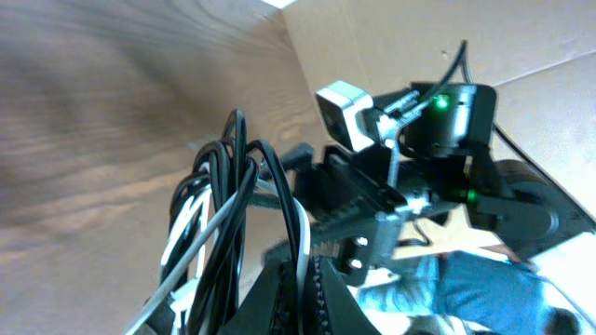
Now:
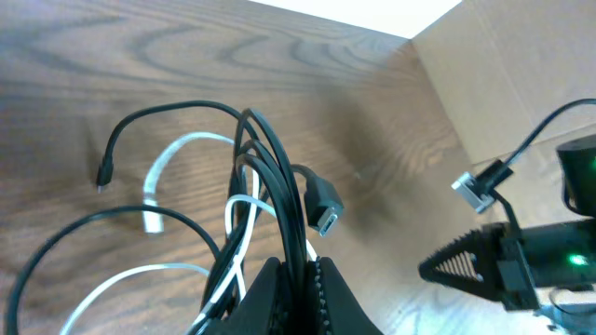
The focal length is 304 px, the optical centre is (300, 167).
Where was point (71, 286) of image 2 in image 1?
out of view
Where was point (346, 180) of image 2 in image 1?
[177, 150]
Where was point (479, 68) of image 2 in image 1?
[338, 49]
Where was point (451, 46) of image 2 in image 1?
[316, 23]
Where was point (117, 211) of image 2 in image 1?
out of view
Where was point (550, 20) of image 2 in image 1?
[394, 15]
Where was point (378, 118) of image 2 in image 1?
[228, 85]
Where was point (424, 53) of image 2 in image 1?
[293, 25]
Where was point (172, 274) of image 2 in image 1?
out of view
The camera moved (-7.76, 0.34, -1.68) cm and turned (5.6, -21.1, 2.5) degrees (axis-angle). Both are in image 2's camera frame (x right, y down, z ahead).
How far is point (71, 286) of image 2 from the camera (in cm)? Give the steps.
Same point in image 1: out of view, so can't triangulate
Depth by eye ≈ 20.7 cm
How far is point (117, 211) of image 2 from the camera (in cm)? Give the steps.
Same point in image 1: out of view, so can't triangulate
Depth by eye ≈ 24.1 cm
